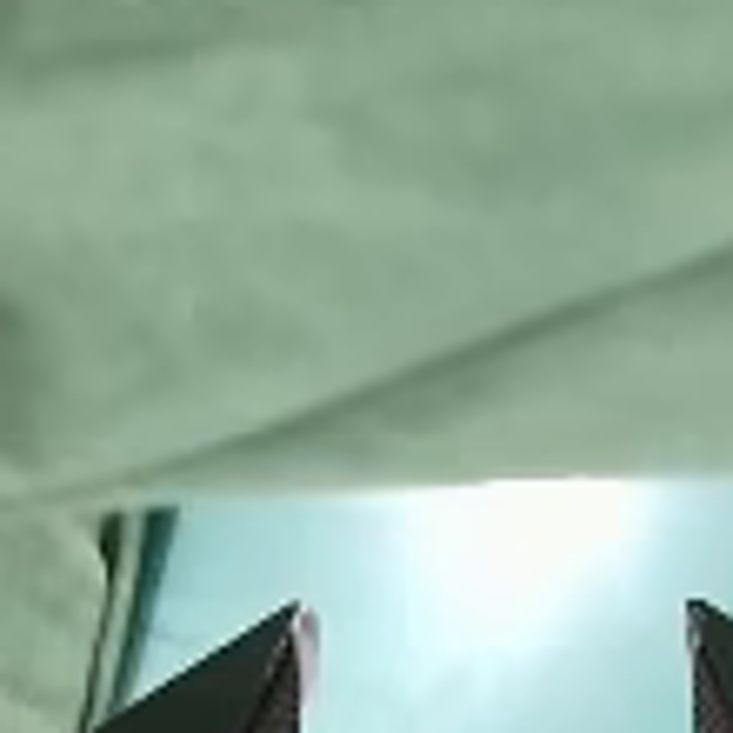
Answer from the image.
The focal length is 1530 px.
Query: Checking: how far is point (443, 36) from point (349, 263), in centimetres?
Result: Estimated: 5.3 cm.
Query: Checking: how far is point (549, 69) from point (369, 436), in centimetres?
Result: Estimated: 9.9 cm.
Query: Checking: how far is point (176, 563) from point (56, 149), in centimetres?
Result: Estimated: 11.1 cm.
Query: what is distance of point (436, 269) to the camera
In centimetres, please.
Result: Its depth is about 32.4 cm.
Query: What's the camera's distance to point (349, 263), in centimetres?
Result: Looks like 33.2 cm.
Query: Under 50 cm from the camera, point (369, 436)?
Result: yes
